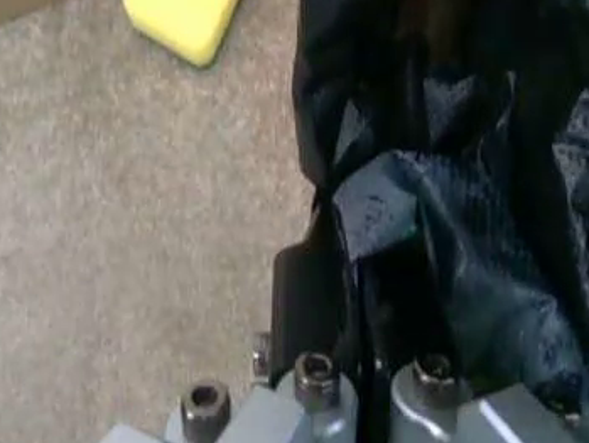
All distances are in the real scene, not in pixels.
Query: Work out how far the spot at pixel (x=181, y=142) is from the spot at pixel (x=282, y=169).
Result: 0.071 m
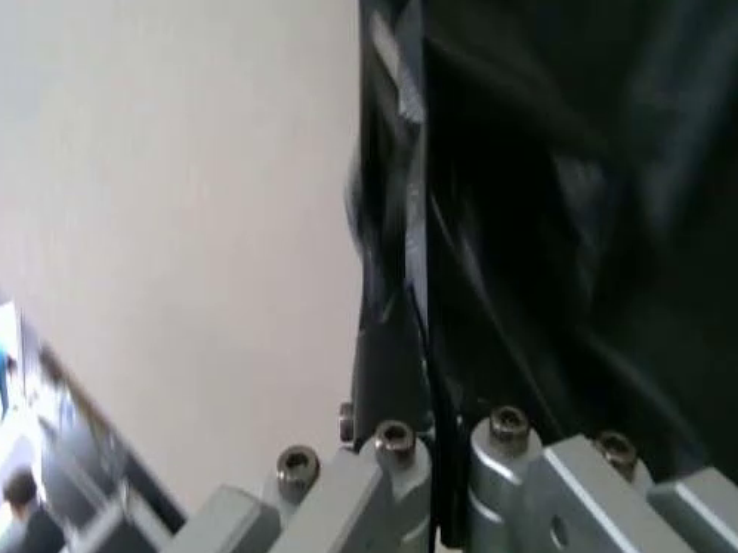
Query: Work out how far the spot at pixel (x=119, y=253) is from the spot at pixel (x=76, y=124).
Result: 0.097 m
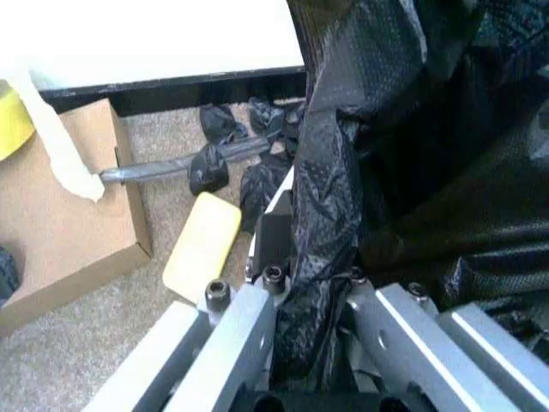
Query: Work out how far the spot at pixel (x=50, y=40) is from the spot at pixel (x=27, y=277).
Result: 0.230 m
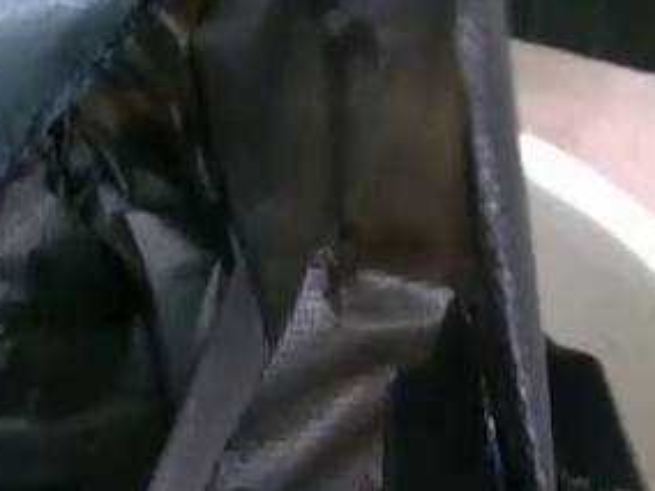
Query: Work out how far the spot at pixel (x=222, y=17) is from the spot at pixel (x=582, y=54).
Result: 0.218 m
